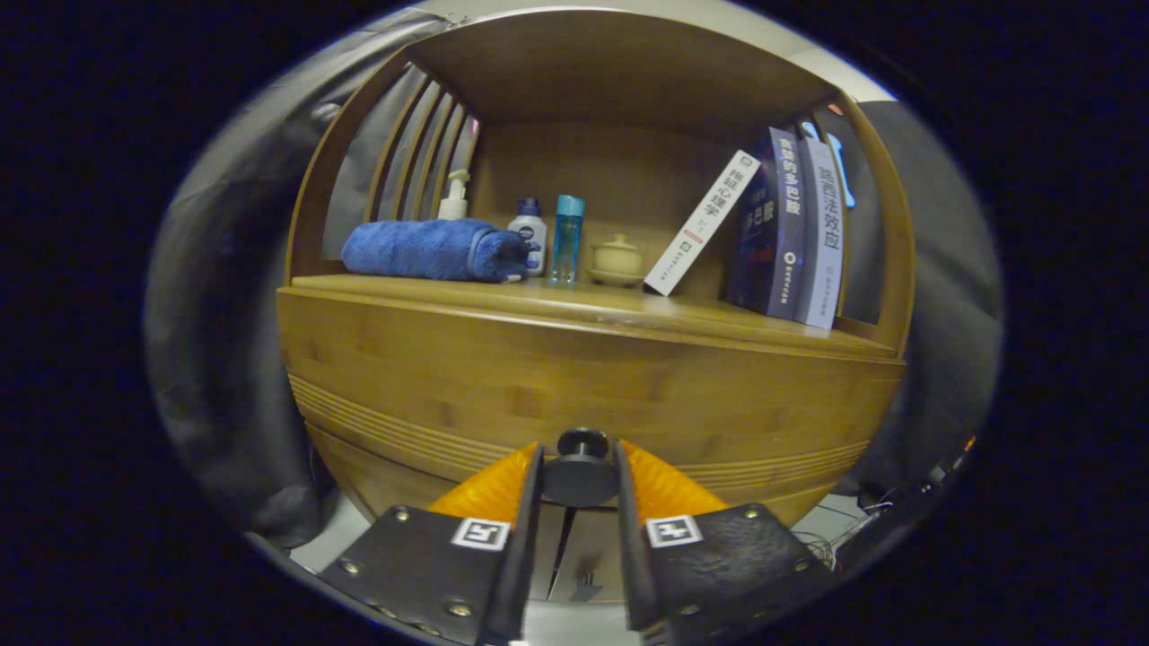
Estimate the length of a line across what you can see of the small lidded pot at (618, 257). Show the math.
True size ≈ 6.5 cm
Edges: (592, 260), (642, 260)
Size in the image = 642 - 592 = 50 px
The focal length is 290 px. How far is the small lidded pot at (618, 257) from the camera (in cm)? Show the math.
Depth = focal length × true size / size in the image = 290 × 6.5 / 50 = 37.7 cm
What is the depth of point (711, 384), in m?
0.14
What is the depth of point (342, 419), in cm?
15.7
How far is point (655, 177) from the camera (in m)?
0.43
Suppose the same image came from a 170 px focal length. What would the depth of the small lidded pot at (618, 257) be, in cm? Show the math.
Depth = focal length × true size / size in the image = 170 × 6.5 / 50 = 22.1 cm
